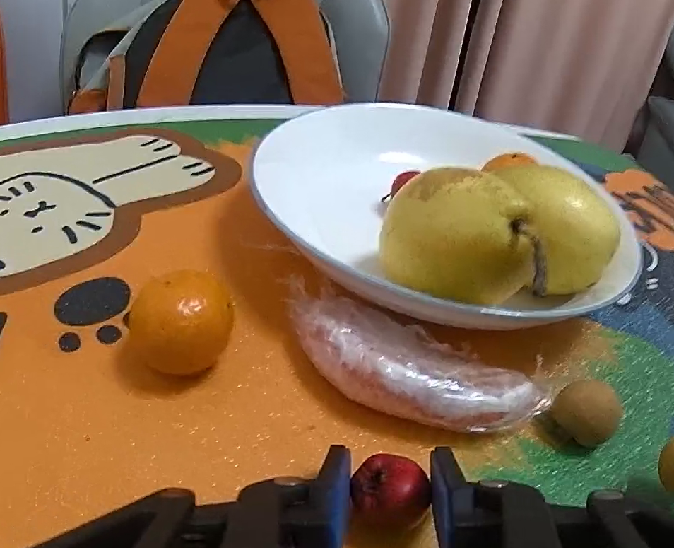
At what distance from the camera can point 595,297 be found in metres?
0.216

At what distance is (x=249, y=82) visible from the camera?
0.615 m

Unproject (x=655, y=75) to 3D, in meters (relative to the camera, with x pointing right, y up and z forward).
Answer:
(1.226, 0.833, 1.707)

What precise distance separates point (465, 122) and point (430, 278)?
0.628 ft

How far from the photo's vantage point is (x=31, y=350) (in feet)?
0.650

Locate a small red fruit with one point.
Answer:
[391,489]

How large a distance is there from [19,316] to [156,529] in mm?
178

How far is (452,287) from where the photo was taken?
7.47 inches

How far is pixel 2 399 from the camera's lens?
176 millimetres

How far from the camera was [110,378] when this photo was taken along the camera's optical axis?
0.192m

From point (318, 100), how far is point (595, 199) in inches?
18.29

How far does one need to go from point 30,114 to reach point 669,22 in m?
2.063

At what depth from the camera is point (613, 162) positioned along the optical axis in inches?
17.97

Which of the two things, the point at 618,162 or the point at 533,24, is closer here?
the point at 618,162

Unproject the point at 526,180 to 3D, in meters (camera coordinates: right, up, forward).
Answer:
(0.087, 0.045, 0.232)

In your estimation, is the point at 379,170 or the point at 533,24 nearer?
the point at 379,170

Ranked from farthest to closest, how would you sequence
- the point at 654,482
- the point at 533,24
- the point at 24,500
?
the point at 533,24 > the point at 654,482 > the point at 24,500

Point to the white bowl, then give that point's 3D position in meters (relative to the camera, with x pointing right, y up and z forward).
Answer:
(314, 166), at (-0.014, 0.061, 0.296)

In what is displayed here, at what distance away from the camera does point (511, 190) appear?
18.1 centimetres
